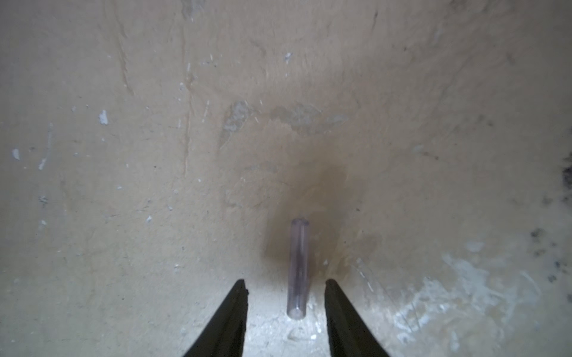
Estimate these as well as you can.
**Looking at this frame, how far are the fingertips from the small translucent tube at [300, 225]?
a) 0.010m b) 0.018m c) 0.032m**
c

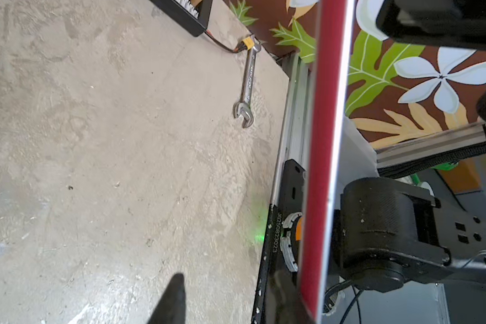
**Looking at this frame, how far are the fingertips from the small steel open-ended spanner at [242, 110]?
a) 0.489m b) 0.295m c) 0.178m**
b

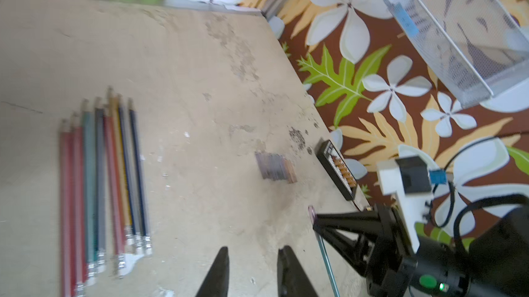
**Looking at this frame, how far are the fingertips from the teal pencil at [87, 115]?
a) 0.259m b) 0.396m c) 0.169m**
a

